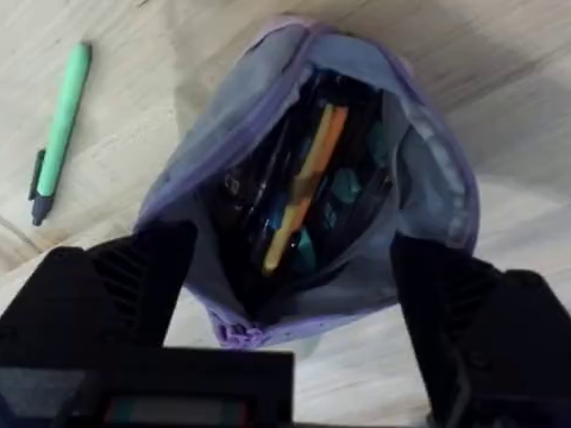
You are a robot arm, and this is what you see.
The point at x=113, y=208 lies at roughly 30.8 centimeters from the camera.
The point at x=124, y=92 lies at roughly 25.4 centimeters from the camera.
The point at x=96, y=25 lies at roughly 23.2 centimeters from the camera.
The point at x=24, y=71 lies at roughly 25.2 centimeters from the camera.
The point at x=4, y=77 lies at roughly 25.5 centimeters from the camera.
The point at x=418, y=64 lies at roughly 23.2 centimeters from the camera.
